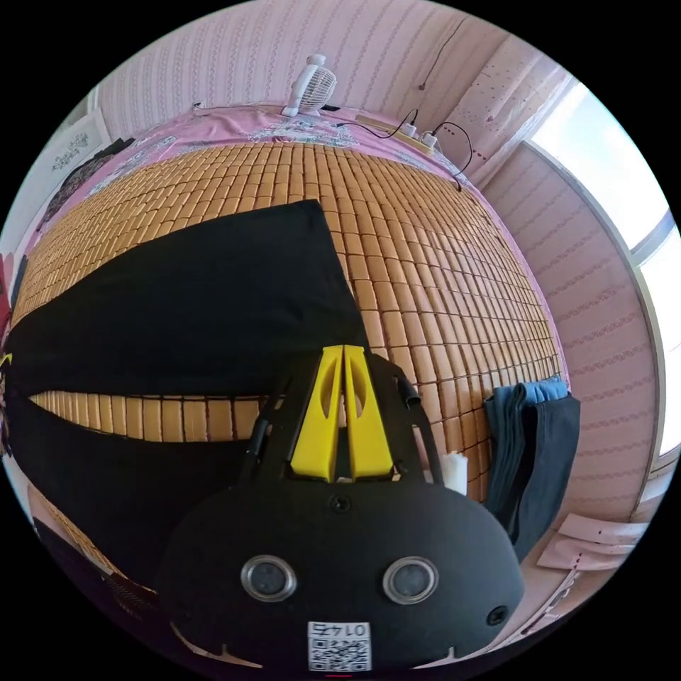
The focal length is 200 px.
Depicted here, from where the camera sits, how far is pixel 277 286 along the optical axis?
19.5cm

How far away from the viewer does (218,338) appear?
6.48 inches

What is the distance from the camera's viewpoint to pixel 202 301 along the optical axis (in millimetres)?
171

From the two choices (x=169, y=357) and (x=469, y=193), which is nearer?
(x=169, y=357)

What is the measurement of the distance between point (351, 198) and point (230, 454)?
1.265 feet

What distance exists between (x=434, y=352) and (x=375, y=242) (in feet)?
0.553

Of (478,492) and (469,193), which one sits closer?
(478,492)

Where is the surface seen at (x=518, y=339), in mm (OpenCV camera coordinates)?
(320, -14, 277)

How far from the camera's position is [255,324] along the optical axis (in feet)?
0.582

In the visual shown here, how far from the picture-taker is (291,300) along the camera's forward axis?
19.4cm

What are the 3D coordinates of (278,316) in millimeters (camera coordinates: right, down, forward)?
(-62, -30, 185)

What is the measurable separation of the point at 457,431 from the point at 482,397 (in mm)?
64

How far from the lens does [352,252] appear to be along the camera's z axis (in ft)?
0.782

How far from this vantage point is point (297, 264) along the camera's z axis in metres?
0.209

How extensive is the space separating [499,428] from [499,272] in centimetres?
33.4

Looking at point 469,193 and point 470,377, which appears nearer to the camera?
point 470,377

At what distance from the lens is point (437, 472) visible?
2.20 inches

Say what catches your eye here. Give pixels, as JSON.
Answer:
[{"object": "small white desk fan", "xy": [311, 84]}, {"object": "pink floral sheet", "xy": [234, 131]}]
